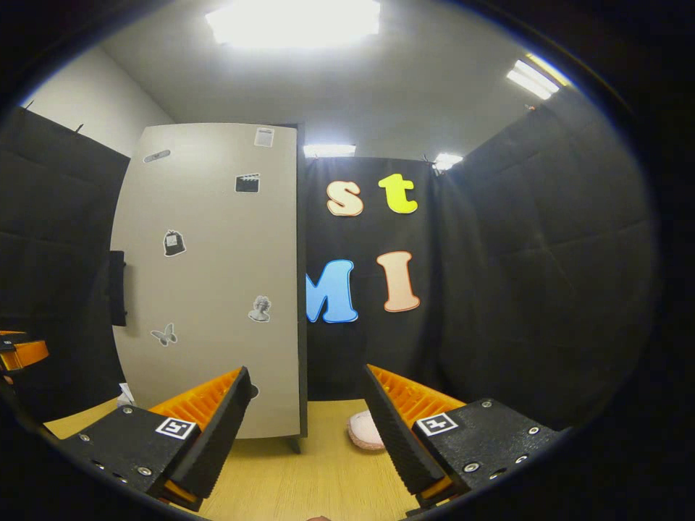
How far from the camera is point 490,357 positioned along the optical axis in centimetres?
67.5

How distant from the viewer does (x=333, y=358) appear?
0.875 metres

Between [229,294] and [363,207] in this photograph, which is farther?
[363,207]

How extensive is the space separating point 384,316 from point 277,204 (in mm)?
738

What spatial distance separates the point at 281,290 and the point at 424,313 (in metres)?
0.781

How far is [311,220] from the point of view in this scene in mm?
1072

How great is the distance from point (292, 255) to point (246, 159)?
0.227 meters

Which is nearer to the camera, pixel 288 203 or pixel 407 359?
pixel 288 203

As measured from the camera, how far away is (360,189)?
1187mm

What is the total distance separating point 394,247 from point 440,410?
101.2 centimetres

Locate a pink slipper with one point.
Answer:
[362,430]

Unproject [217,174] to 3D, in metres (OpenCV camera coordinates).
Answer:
(-0.221, -0.178, 0.336)

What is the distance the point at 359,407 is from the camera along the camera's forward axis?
2.150ft

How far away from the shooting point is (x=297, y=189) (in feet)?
1.357

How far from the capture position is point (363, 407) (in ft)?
2.144

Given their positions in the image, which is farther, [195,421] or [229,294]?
[229,294]

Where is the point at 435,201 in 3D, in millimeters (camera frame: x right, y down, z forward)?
(500, -366, 1193)

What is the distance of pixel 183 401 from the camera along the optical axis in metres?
0.072
